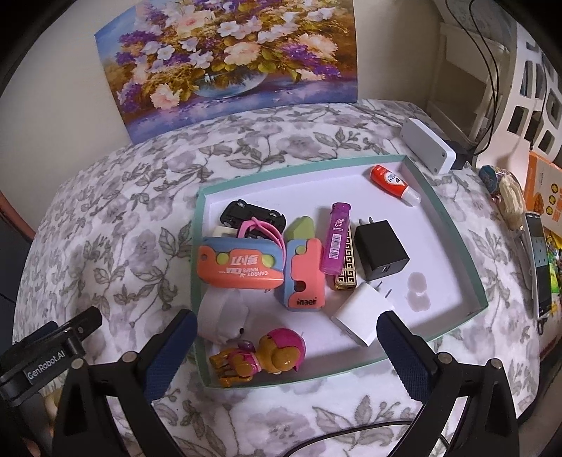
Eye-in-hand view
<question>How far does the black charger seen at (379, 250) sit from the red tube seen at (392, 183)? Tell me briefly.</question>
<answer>~4.3 inches</answer>
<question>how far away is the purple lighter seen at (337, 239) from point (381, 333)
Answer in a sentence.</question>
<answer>The distance is about 4.5 inches.</answer>
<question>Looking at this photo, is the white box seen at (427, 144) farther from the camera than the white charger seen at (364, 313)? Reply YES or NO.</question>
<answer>YES</answer>
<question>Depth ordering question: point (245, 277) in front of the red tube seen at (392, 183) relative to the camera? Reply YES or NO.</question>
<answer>YES</answer>
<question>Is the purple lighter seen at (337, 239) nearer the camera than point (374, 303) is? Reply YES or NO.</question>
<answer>NO</answer>
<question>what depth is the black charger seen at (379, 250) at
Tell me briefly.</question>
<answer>7.3 inches.</answer>
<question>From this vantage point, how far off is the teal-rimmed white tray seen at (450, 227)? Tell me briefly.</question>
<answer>Looks like 7.7 inches.</answer>
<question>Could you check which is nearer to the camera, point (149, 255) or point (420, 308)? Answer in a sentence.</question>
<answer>Point (420, 308) is closer to the camera.</answer>
